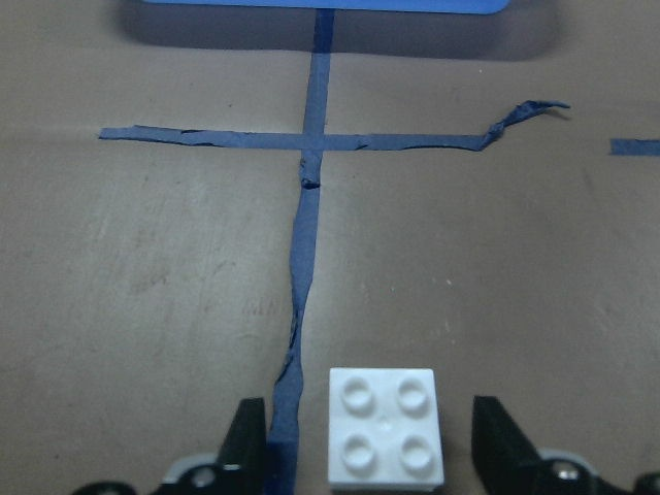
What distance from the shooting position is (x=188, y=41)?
0.265 metres

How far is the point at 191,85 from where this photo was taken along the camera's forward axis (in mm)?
247

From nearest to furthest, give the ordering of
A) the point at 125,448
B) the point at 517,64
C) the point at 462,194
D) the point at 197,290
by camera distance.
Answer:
the point at 125,448 → the point at 197,290 → the point at 462,194 → the point at 517,64

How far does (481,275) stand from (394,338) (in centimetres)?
4.3

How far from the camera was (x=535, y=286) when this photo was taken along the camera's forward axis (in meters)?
0.181

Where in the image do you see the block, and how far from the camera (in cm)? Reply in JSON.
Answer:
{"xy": [387, 425], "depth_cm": 13.5}

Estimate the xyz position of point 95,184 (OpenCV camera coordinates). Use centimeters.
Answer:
(-10.8, -2.7, 21.3)

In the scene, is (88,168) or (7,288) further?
(88,168)

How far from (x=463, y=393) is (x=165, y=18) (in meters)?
0.260

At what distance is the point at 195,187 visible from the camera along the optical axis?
8.31 inches

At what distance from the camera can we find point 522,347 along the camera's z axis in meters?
0.168

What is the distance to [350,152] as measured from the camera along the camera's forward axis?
0.219 meters

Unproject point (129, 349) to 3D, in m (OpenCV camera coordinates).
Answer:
(-0.075, 0.038, 0.172)

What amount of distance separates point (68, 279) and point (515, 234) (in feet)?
0.588

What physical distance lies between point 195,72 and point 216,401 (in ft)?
0.568

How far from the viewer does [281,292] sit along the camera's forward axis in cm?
18.2

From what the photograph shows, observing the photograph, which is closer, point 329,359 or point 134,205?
point 329,359

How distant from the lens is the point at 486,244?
19.1 centimetres
